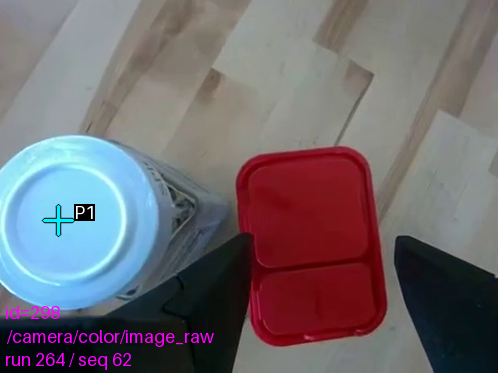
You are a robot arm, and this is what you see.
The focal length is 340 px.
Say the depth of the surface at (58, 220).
8.3 centimetres.
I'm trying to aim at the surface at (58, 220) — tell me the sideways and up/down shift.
6.9 centimetres left; 2.0 centimetres up.
